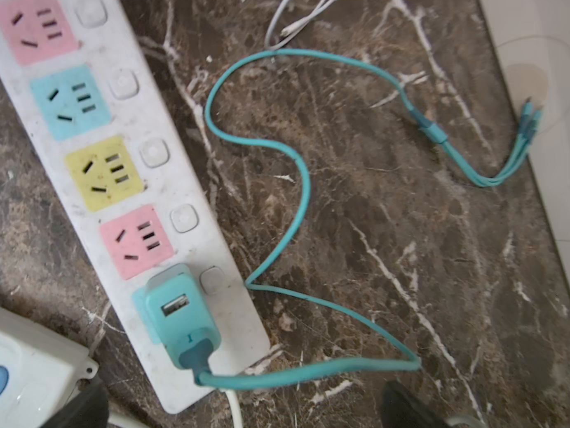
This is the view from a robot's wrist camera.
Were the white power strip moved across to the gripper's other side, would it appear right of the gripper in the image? yes
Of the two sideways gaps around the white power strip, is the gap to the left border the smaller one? yes
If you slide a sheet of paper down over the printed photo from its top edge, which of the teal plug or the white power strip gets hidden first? the white power strip
